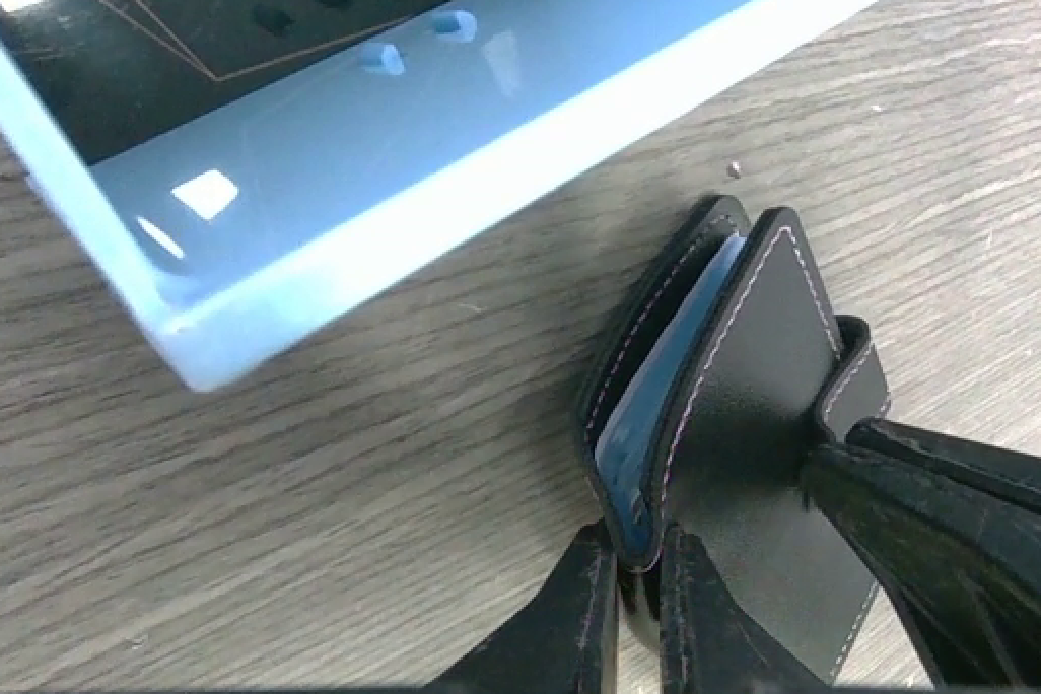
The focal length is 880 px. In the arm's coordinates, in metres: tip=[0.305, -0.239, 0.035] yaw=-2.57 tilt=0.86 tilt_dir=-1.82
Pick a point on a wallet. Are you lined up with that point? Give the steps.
Wallet: at (739, 380)
Spot straight below the gripper: (556, 505)
Offset right in the picture ≈ 0.019 m
Offset up in the picture ≈ 0.026 m
Picture right, in the arm's axes = (cos(yaw), sin(yaw)) = (cos(-2.57), sin(-2.57)) = (-0.841, -0.541)
Picture up, in the arm's axes = (-sin(yaw), cos(yaw)) = (0.541, -0.841)
Move = offset right × picture right + offset up × picture up = 0.019 × (-0.841, -0.541) + 0.026 × (0.541, -0.841) = (-0.002, -0.032) m
Target = tip + move = (0.305, -0.239) + (-0.002, -0.032) = (0.303, -0.271) m
Distance to move = √((-0.002)² + (-0.032)²) = 0.032 m
Lined up (within 0.02 m)? 0.032 ≥ 0.02, so no
